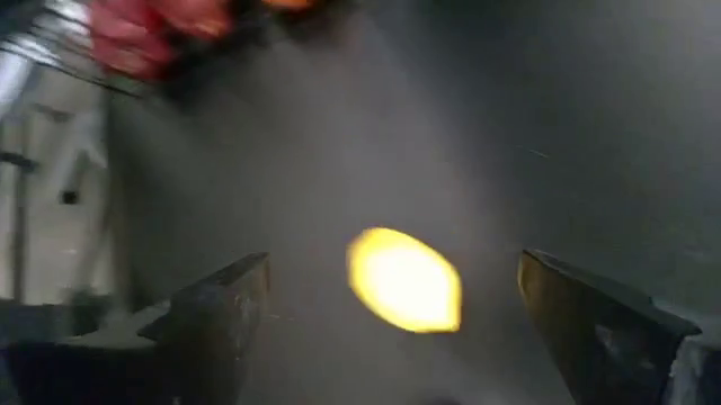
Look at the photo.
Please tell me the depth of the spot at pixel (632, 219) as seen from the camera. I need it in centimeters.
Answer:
21.5 centimetres.
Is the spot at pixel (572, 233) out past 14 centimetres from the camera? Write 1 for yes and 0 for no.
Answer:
1
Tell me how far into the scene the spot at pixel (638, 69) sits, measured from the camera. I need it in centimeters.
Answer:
23.2 centimetres.
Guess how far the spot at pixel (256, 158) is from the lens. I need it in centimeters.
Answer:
30.6 centimetres.
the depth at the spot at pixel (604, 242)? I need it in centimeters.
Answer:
21.7 centimetres.
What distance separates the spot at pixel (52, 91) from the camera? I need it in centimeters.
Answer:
41.0 centimetres.
